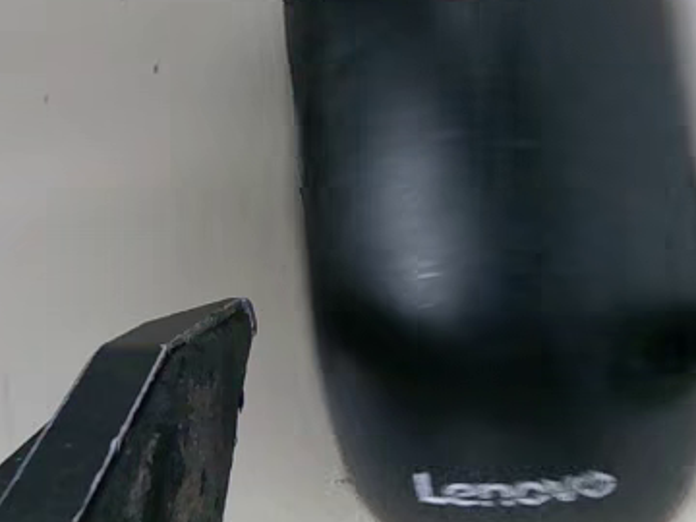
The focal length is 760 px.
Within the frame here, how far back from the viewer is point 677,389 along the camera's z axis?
93 millimetres

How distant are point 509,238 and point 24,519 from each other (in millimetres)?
61

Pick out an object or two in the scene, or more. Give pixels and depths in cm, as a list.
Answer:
- cover (505, 202): 9.5 cm

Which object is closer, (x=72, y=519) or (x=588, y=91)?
(x=72, y=519)

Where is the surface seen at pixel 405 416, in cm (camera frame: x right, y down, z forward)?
(0.7, 2.0, 9.6)

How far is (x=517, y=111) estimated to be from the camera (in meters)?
0.099

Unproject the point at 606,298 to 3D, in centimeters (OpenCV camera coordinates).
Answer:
(3.2, 0.5, 9.2)

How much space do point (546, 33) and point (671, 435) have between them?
0.056 meters

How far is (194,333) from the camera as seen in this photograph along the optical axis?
0.086 m

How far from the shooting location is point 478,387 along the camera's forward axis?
0.092 m

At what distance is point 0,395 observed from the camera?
14.5cm

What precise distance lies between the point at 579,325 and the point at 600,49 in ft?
0.132

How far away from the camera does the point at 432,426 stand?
9.4 centimetres

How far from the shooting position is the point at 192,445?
80mm

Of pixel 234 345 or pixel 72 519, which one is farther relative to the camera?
pixel 234 345

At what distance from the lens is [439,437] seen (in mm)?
94
